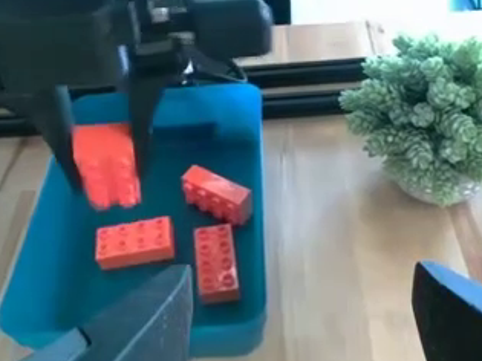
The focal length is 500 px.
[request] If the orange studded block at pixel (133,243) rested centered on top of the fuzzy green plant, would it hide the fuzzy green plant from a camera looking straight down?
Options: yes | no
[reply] no
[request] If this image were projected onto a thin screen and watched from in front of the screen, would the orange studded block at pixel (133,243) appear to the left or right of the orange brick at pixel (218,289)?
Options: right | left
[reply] left
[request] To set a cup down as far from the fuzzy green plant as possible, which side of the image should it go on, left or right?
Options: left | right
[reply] left
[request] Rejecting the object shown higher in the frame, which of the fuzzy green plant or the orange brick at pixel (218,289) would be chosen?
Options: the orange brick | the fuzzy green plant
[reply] the orange brick
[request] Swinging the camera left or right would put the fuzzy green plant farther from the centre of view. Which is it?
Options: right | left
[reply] left
